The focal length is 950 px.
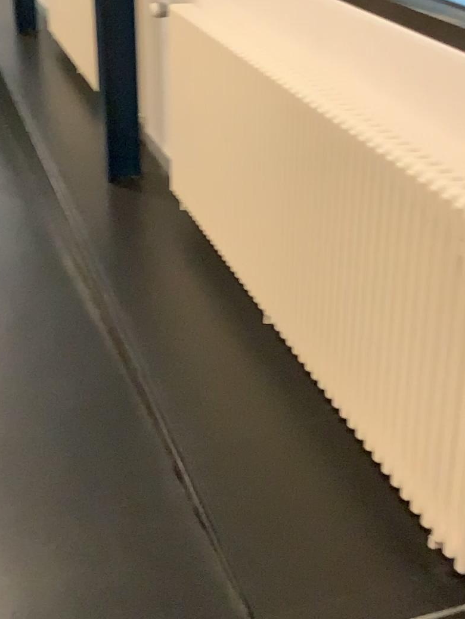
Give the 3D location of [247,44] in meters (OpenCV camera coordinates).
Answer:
(0.04, -0.80, 2.81)

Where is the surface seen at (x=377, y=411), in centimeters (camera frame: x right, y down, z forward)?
(33, 23, 220)

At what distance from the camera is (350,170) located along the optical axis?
7.09 ft

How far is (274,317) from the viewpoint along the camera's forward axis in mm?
2803

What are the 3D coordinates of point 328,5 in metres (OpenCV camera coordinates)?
(0.24, -0.78, 2.37)

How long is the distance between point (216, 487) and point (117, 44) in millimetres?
2240

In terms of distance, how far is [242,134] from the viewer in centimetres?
284

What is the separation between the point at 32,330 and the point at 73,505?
103 cm

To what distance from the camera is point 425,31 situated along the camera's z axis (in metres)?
1.94

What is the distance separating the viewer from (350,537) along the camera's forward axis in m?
2.17

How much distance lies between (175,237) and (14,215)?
105cm

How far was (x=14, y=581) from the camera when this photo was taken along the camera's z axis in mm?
2092

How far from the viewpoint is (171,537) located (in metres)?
2.20

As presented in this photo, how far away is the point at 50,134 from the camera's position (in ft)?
15.8

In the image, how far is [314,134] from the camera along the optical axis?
7.63 feet
